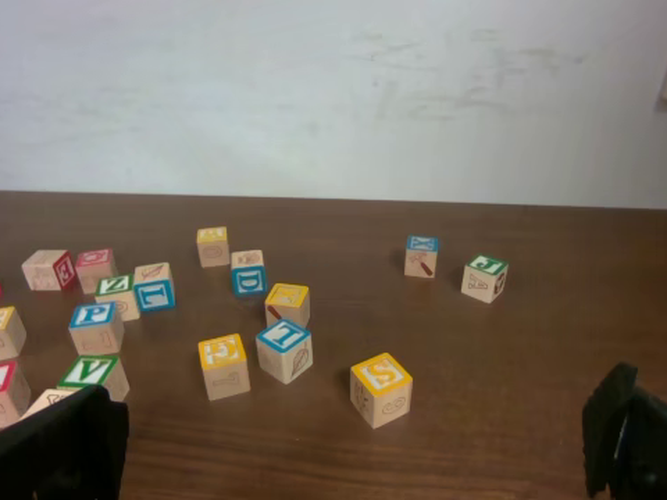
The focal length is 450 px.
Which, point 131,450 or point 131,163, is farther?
point 131,163

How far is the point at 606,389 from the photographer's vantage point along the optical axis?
88mm

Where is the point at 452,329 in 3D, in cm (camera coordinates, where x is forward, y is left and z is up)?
(39.2, -10.3, -6.9)

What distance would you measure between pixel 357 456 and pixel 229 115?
18.45 inches

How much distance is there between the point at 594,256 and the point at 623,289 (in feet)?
0.22

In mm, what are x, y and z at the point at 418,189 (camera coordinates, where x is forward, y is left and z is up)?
(631, -120, 85)

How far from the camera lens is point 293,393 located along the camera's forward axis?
0.33 meters

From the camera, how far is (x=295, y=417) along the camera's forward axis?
31.0cm

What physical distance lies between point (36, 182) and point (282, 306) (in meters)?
0.52

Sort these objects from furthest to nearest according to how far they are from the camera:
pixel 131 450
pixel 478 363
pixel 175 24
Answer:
pixel 175 24 → pixel 478 363 → pixel 131 450

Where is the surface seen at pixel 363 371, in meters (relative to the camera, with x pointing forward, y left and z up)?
(0.304, -0.020, -0.082)

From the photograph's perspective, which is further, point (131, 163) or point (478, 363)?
point (131, 163)

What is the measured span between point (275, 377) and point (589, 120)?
1.661 ft

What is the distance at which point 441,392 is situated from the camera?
12.96 inches

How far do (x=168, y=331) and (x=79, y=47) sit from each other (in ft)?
1.37

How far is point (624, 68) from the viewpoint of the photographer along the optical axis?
536 millimetres

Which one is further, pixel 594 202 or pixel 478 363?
pixel 594 202

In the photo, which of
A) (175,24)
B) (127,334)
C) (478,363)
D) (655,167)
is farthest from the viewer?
(655,167)

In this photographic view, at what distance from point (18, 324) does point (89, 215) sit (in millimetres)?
263

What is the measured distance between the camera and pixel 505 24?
524 mm

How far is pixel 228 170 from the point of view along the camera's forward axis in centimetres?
63.9

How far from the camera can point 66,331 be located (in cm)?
39.3

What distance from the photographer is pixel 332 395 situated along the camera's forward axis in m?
0.33
